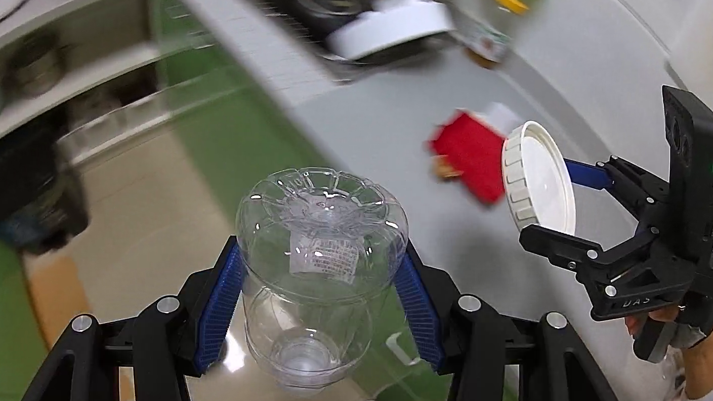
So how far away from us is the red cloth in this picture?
37.4 cm

